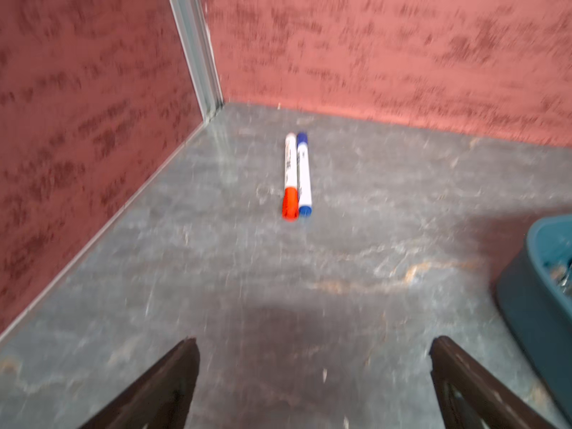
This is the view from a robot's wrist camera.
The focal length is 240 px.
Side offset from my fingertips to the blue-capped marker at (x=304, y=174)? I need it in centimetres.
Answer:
1.2 to the left
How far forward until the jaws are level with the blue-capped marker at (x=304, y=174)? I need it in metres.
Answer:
0.221
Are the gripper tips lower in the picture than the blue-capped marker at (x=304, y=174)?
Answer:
yes
